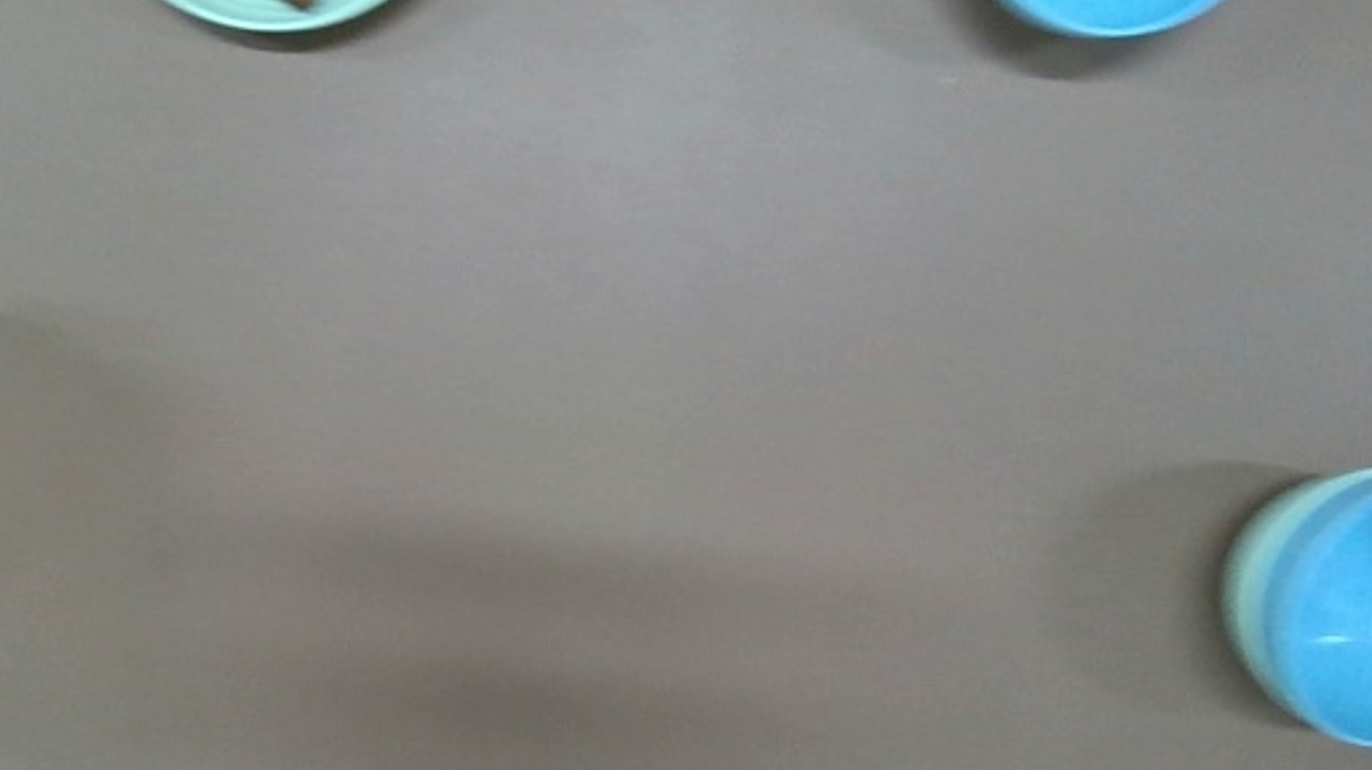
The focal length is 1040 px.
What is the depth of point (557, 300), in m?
0.535
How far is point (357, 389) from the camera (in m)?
0.545
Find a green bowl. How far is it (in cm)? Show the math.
Pixel: (1247, 597)
Edge pixels: (1318, 479), (1318, 731)
Size in pixels = 731 - 479 = 252 px
Physical size ≈ 12.1 cm
Depth = focal length * physical size / size in pixels = 1040 * 12.1 / 252 = 49.9 cm
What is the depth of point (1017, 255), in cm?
52.1
